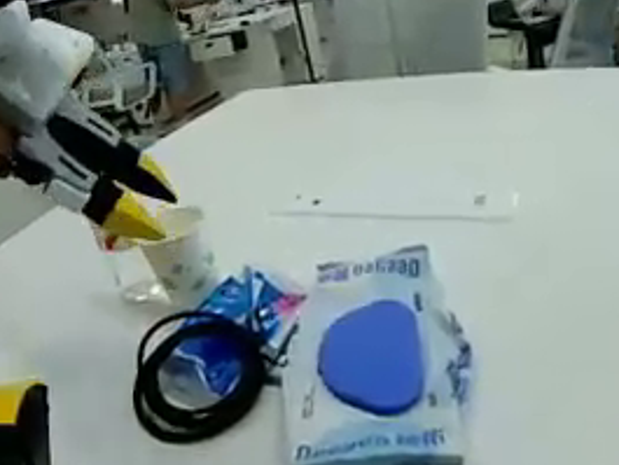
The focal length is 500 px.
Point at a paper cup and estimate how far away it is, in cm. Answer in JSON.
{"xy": [181, 260], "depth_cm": 43.3}
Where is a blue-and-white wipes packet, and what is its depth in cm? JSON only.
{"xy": [337, 440], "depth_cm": 28.9}
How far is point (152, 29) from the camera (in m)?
3.477
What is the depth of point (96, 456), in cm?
30.6
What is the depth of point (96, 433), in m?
0.330
